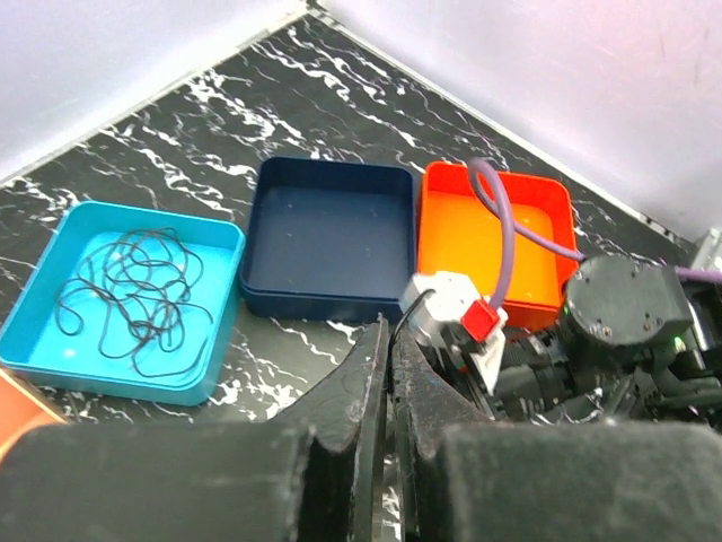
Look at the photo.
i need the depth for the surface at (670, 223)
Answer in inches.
26.6

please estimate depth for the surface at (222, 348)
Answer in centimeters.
50.6

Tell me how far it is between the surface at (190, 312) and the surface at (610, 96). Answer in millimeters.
588

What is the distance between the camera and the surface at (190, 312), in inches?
21.1

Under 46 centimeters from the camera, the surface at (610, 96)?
No

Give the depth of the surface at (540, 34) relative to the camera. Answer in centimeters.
63.4

